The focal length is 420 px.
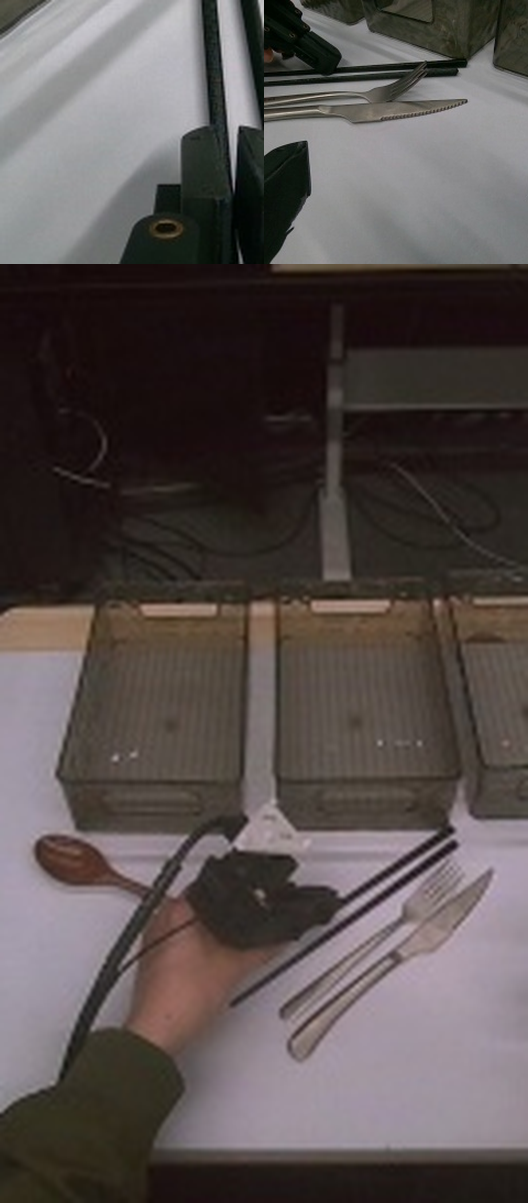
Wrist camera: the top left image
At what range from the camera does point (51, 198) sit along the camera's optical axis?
108 millimetres

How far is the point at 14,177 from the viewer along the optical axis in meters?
0.11

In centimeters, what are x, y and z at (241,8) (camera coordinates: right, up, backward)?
(3.9, 4.4, -14.5)

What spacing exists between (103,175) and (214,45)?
0.06 meters

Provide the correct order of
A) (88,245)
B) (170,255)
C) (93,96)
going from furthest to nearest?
(93,96) → (88,245) → (170,255)

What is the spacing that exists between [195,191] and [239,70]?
69mm

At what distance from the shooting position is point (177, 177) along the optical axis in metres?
0.11

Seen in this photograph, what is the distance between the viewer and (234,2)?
14.6 cm

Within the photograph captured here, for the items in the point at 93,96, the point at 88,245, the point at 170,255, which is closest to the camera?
the point at 170,255

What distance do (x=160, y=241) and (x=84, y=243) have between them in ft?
0.14

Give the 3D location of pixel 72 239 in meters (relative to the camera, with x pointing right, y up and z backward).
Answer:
(-0.014, -0.026, -0.103)

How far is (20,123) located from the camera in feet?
0.39

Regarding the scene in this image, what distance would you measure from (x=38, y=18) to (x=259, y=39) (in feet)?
0.23

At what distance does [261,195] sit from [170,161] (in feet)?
0.15

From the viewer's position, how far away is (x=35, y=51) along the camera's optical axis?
0.432 feet

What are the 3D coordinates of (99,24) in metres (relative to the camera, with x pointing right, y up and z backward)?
(-0.010, 0.035, -0.138)

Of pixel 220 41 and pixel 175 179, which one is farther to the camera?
pixel 220 41

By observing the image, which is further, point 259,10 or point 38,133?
point 259,10

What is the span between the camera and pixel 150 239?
0.06m

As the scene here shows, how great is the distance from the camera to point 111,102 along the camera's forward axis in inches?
4.87

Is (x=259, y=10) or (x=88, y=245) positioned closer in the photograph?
(x=88, y=245)

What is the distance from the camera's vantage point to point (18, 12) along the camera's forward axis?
0.13 metres
